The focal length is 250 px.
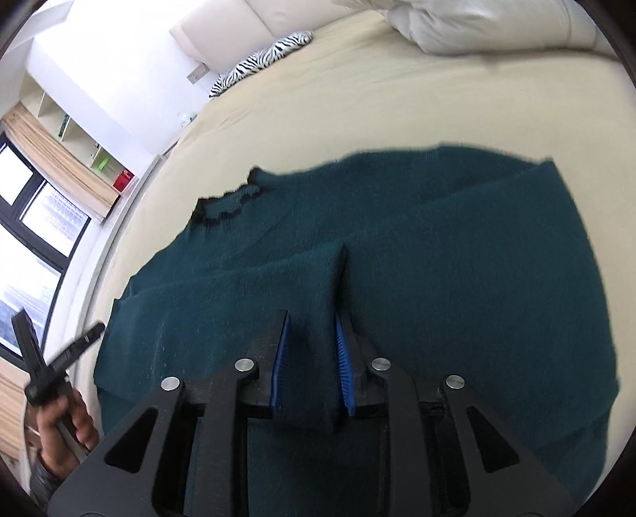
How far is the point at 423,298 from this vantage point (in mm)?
116

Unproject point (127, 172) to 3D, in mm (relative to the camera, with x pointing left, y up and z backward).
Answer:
(1933, 889, -1880)

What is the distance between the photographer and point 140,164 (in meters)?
1.71

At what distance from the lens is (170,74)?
4.272 feet

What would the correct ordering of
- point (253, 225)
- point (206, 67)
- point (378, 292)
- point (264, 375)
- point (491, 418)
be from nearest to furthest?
point (491, 418)
point (264, 375)
point (378, 292)
point (253, 225)
point (206, 67)

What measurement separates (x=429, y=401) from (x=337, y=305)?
0.249 feet

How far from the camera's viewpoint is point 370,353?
8.8cm

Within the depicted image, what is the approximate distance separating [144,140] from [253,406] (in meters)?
2.30

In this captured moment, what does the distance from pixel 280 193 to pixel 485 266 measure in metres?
0.18

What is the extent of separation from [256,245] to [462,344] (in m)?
0.17

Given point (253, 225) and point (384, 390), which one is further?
point (253, 225)

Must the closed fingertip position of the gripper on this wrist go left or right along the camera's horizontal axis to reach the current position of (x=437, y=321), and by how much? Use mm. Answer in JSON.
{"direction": "right", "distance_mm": 59}

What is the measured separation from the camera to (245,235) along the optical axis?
22.2 cm

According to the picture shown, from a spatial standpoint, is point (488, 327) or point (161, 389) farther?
point (488, 327)

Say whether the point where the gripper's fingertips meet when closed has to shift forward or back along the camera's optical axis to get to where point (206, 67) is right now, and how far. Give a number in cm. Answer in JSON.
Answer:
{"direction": "forward", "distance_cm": 121.3}

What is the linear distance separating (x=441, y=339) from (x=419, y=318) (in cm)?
1.6

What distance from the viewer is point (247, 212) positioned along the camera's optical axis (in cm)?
23.4

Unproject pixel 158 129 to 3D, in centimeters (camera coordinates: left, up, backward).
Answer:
(136.7, 113.4, -161.8)

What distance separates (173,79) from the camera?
4.414 ft

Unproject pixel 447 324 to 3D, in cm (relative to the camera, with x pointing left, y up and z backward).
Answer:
(-6.5, -3.2, -10.4)

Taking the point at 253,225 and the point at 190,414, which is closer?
the point at 190,414

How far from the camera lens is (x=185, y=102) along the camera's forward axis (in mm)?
1541

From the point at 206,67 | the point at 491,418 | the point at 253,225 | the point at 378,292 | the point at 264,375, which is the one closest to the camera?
the point at 491,418

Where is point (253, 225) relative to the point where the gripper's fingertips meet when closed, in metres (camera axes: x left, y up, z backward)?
(0.058, 0.067, -0.093)

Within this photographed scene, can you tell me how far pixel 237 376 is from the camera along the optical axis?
0.250ft

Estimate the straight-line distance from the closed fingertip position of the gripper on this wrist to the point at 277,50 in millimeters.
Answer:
1263
